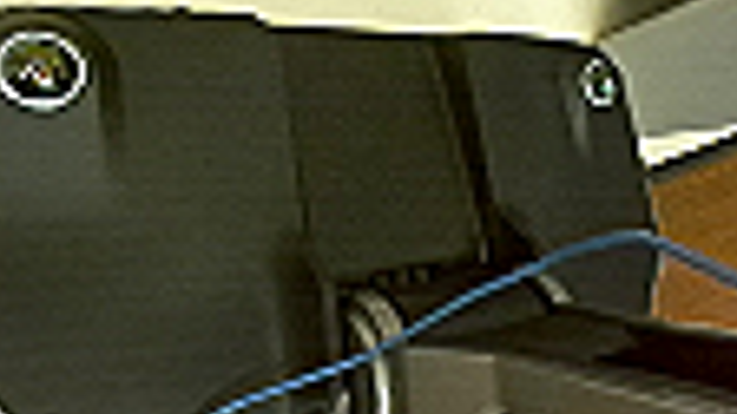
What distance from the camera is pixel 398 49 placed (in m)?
0.612

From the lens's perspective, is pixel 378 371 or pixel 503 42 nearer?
pixel 378 371

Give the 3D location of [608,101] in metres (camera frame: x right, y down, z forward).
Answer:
(0.280, -0.123, 0.666)

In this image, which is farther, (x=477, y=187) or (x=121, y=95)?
(x=477, y=187)

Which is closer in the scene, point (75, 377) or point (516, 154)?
point (75, 377)

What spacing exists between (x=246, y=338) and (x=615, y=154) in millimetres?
453

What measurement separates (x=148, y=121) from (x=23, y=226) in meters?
0.107

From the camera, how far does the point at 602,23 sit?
0.927m

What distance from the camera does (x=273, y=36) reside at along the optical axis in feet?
1.653

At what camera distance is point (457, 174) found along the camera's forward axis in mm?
599

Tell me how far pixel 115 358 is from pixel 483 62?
1.364 ft

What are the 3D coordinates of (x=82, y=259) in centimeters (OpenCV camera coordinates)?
(-19.4, 3.5, 43.7)

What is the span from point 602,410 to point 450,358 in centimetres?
11.5

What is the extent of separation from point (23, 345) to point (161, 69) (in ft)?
0.692

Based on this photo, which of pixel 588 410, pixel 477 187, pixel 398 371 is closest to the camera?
pixel 588 410

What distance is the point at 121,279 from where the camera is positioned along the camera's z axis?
443 mm

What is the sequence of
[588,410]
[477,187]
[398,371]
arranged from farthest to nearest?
[477,187], [398,371], [588,410]

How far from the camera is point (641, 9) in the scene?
98.7cm

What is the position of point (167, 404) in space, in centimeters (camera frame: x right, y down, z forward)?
(-13.6, 13.5, 43.9)

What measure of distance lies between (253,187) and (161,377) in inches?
5.87

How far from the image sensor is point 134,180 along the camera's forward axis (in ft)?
1.490

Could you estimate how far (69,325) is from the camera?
429 millimetres

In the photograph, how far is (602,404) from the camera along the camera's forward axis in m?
0.256
